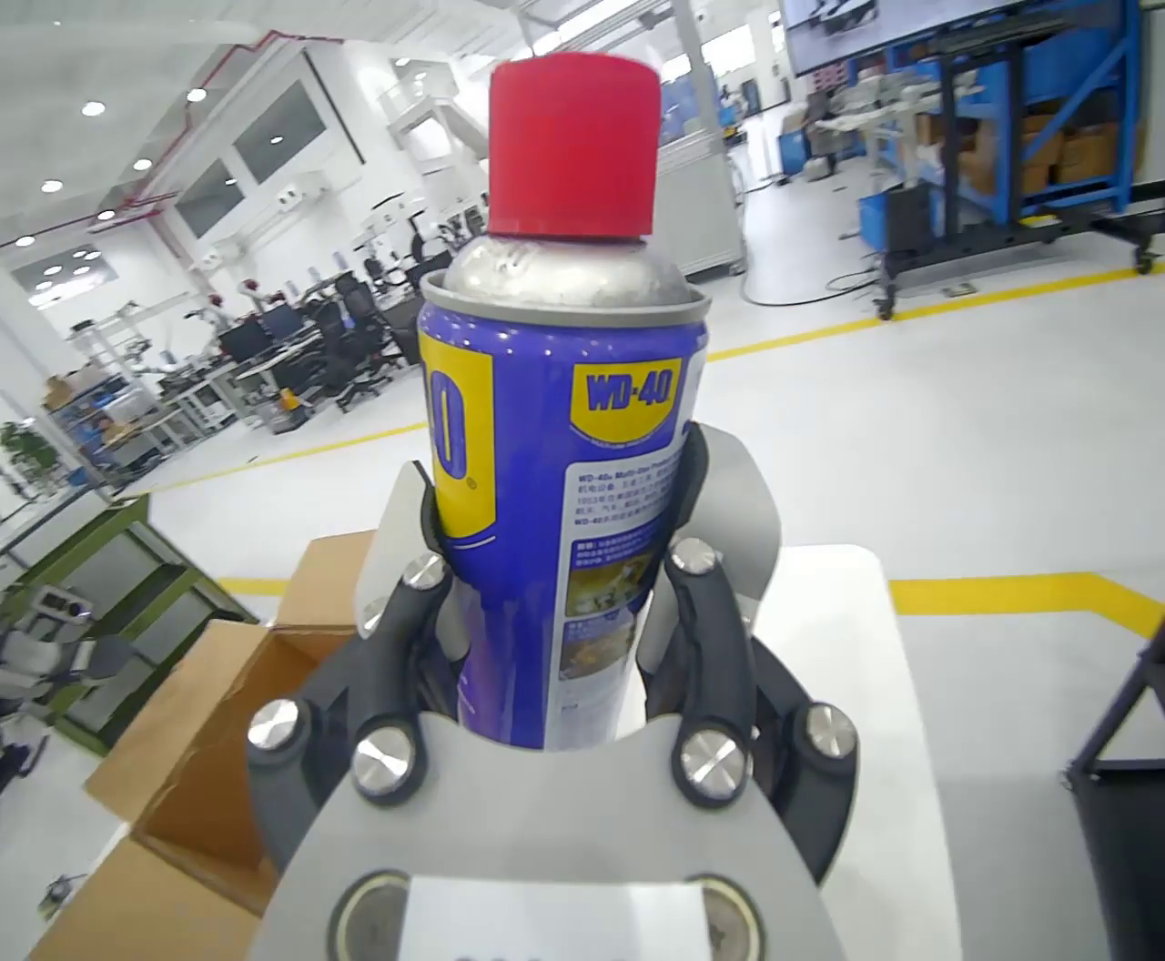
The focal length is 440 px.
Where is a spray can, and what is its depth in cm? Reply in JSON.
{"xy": [564, 341], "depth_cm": 7.0}
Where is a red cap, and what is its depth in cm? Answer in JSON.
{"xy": [572, 121], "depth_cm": 6.5}
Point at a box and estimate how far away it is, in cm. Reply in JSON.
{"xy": [187, 885], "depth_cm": 30.5}
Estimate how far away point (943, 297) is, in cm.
187.3
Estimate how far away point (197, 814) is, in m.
0.417
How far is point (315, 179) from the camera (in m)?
5.433
